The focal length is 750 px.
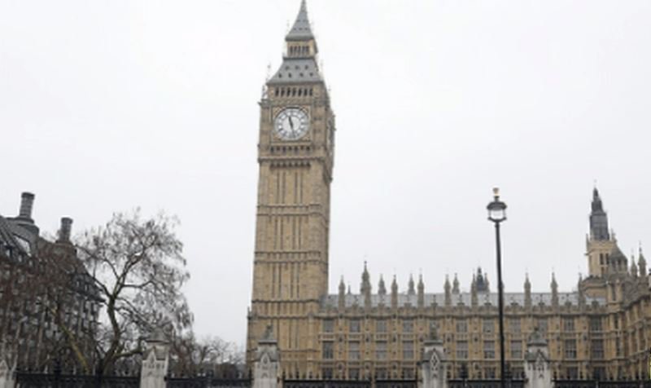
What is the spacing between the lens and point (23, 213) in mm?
77875

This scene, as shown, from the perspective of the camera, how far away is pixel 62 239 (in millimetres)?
38094

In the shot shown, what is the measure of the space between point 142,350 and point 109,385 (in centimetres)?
641

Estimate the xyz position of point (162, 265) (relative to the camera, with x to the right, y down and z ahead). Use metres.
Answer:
(-7.52, 3.28, 34.38)

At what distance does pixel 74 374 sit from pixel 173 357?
1405 cm

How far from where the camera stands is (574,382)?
22.7 metres

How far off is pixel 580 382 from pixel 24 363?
2534 cm

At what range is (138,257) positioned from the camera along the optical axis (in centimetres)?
3259

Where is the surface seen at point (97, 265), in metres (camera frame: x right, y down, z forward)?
(-10.47, 3.26, 34.19)

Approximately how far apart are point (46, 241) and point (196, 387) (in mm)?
16806

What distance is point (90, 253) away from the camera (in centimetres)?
3347

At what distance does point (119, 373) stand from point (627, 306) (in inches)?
2360

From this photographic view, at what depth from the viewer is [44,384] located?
78.8 ft

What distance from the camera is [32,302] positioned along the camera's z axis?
3428 cm

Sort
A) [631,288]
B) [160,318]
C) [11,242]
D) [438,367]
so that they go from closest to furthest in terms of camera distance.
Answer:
[438,367], [160,318], [11,242], [631,288]

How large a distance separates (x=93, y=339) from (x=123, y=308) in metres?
1.97

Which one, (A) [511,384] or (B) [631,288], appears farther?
(B) [631,288]

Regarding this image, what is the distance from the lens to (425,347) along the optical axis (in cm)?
2342

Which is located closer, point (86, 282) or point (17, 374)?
point (17, 374)

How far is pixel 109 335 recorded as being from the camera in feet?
130

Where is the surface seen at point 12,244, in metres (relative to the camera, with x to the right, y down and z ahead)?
(-26.50, 4.31, 63.16)

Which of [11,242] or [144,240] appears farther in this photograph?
[11,242]

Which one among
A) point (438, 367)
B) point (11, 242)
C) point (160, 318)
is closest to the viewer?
point (438, 367)
